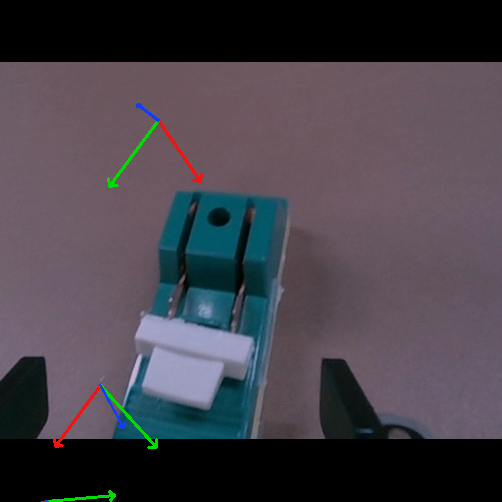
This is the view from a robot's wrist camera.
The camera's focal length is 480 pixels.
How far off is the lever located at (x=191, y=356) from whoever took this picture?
15.3 centimetres.
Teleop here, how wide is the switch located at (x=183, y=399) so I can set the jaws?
1.4 centimetres.
